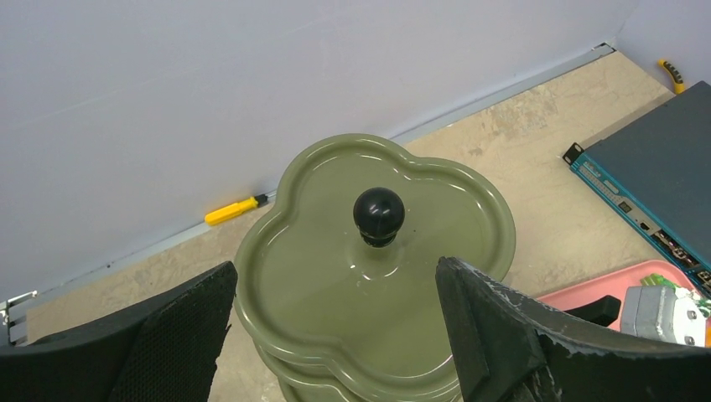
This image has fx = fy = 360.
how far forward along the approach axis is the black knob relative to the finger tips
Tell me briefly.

5.3cm ahead.

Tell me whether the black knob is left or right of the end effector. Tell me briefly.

My answer: right.

